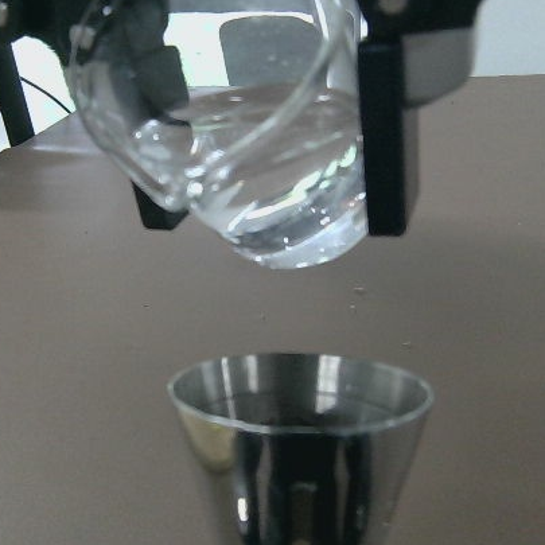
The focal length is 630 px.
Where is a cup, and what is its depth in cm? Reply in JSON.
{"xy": [215, 80], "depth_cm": 10.6}
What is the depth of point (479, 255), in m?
0.51
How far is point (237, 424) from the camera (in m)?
0.10
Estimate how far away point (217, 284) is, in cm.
50.7
